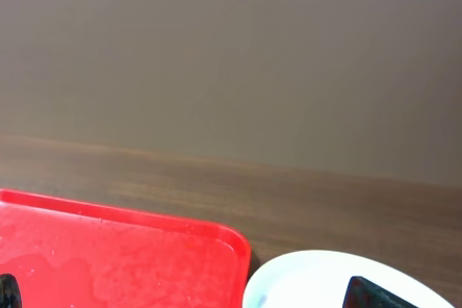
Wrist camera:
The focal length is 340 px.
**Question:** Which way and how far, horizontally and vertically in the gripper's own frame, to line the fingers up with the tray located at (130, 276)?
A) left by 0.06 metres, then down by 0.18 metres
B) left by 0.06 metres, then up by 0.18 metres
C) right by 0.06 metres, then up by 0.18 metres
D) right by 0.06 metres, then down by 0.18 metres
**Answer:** A) left by 0.06 metres, then down by 0.18 metres

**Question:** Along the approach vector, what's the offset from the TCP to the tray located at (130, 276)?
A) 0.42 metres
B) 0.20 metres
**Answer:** B) 0.20 metres

